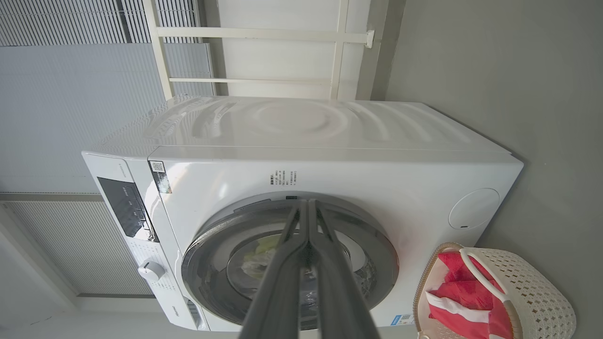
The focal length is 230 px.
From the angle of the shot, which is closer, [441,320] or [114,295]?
[441,320]

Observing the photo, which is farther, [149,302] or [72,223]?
[149,302]

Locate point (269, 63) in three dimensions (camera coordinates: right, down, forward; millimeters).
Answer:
(-153, -507, 1094)

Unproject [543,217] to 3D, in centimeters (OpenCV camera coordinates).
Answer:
(42.5, 8.3, 38.7)

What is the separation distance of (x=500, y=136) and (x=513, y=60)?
152 millimetres

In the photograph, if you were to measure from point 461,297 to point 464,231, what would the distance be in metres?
0.13

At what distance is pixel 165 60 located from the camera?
3.192 ft

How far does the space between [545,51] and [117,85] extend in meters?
1.51

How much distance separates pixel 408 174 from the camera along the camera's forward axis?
1.316ft

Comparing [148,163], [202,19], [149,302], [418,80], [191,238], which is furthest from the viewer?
[149,302]

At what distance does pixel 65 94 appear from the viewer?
1090mm

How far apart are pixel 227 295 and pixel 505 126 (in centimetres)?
72.2

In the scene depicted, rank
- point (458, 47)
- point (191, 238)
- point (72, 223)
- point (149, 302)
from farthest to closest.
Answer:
point (149, 302) → point (72, 223) → point (458, 47) → point (191, 238)

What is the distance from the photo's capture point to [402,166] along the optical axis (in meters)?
0.40

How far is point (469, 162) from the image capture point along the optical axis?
1.331 ft

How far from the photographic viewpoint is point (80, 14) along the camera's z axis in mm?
934

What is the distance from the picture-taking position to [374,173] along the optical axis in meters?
0.40

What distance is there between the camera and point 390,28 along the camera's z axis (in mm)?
900

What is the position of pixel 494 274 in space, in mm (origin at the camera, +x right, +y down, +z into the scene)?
(319, 173, 370)

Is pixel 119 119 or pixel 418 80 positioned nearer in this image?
pixel 418 80

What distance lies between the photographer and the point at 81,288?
5.969 ft

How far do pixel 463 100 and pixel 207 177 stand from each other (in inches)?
25.20

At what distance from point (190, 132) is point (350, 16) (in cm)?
96.6
